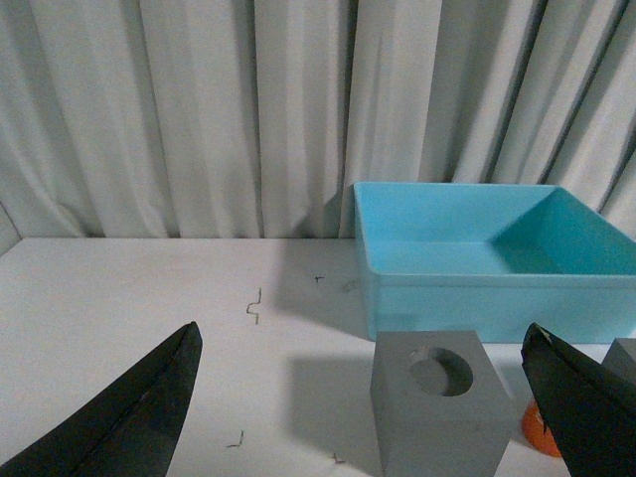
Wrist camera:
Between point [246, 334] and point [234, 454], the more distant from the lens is point [246, 334].
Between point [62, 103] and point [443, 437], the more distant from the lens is point [62, 103].
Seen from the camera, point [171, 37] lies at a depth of 46.5 centimeters.
